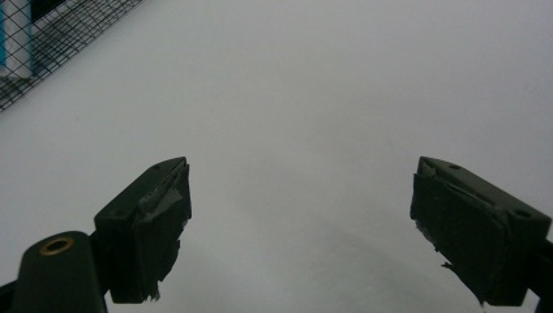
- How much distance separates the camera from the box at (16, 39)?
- 33.4 centimetres
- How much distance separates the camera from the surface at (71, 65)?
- 32.6 centimetres
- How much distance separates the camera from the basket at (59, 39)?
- 36.3 centimetres
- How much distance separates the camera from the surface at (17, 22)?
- 33.1 centimetres
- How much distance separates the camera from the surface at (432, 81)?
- 19.4 centimetres
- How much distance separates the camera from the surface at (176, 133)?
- 22.9 centimetres
